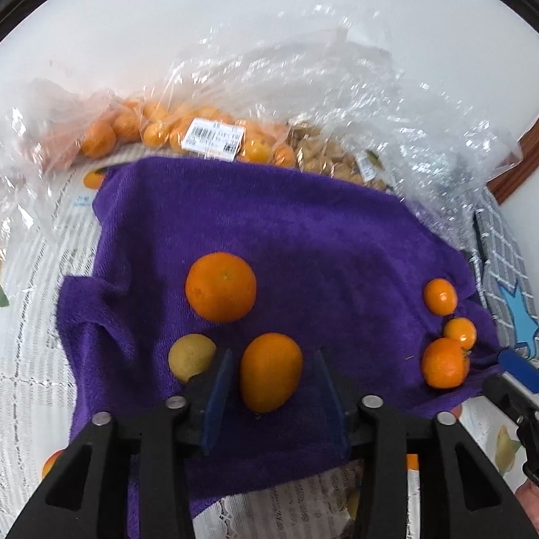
Making a collage where they overlap and the real depth order is kept, which of the white barcode label @ column 213, row 139 or the oval orange @ column 271, row 370 goes in front?
=> The oval orange.
If a finger tracing straight across the picture must touch the yellowish small fruit @ column 190, row 358 before the oval orange @ column 271, row 370, does it start from the left or right?
=> Left.
To push the yellowish small fruit @ column 190, row 358 toward the oval orange @ column 271, row 370, should I put my hand on the right or left side of the yellowish small fruit @ column 190, row 358, as seen from the camera?
=> Left.
